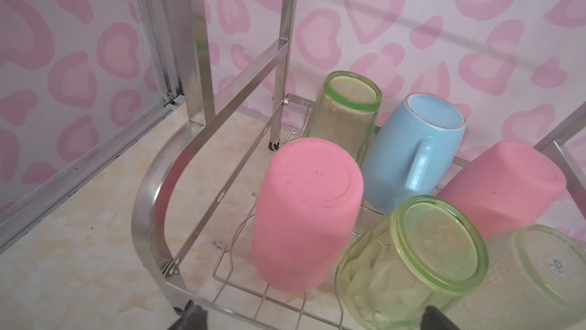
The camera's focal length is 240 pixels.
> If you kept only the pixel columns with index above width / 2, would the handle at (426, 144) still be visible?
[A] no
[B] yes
[B]
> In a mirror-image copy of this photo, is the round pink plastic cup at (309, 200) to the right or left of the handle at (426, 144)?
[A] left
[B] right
[B]
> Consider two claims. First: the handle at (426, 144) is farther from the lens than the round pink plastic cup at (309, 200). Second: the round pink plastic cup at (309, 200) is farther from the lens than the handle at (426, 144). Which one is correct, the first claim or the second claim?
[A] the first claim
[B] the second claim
[A]
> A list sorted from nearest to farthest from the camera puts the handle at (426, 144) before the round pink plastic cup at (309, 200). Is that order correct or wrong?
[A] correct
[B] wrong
[B]
